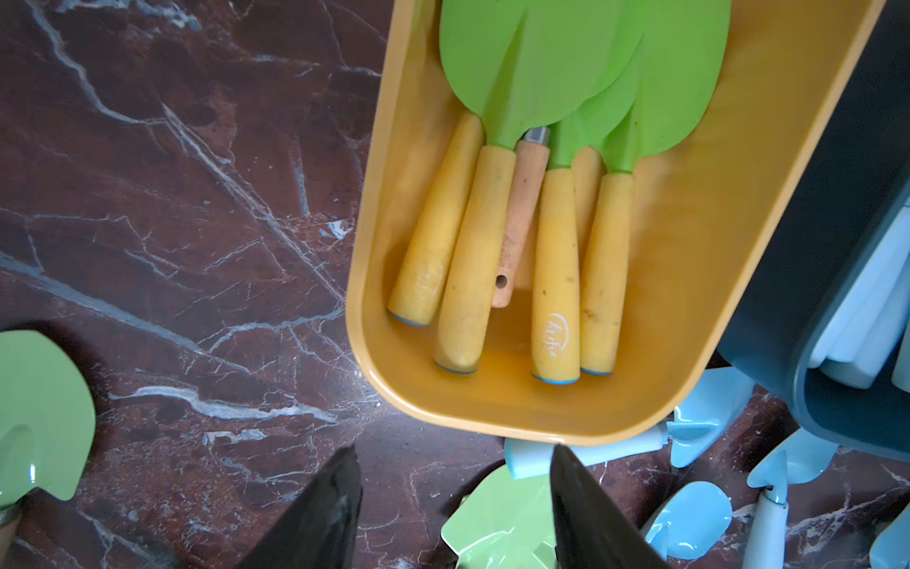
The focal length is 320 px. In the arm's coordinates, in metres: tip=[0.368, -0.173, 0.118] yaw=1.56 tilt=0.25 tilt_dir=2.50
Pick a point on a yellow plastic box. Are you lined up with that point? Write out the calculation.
Yellow plastic box: at (699, 256)
Going straight down, the gripper lands at: (433, 352)
Offset right in the picture ≈ 0.134 m
Offset up in the picture ≈ 0.043 m
Picture right, in the arm's axes = (cos(yaw), sin(yaw)) = (cos(1.56), sin(1.56)) = (0.011, 1.000)
Picture up, in the arm's axes = (-sin(yaw), cos(yaw)) = (-1.000, 0.011)
Move = offset right × picture right + offset up × picture up = 0.134 × (0.011, 1.000) + 0.043 × (-1.000, 0.011) = (-0.042, 0.134) m
Target = tip + move = (0.368, -0.173) + (-0.042, 0.134) = (0.326, -0.039) m
Distance to move = √((-0.042)² + 0.134²) = 0.140 m
Lined up (within 0.02 m)? 0.140 ≥ 0.02, so no
